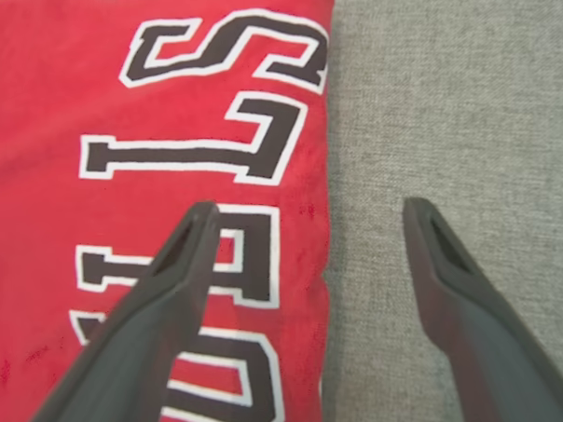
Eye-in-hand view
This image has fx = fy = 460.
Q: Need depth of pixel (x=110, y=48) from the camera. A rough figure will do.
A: From the lens, pixel (x=110, y=48) is about 143 mm away.
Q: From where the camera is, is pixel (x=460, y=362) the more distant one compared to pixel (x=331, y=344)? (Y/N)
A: N
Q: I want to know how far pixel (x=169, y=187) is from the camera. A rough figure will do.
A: The camera sees pixel (x=169, y=187) at a depth of 130 mm.
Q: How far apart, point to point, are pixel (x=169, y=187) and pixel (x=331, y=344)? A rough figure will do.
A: Taking depth into account, pixel (x=169, y=187) and pixel (x=331, y=344) are 68 mm apart.
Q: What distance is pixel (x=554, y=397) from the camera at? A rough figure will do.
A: The camera is separated from pixel (x=554, y=397) by 65 mm.
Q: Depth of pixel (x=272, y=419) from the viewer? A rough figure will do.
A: In this image, the depth of pixel (x=272, y=419) is roughly 119 mm.
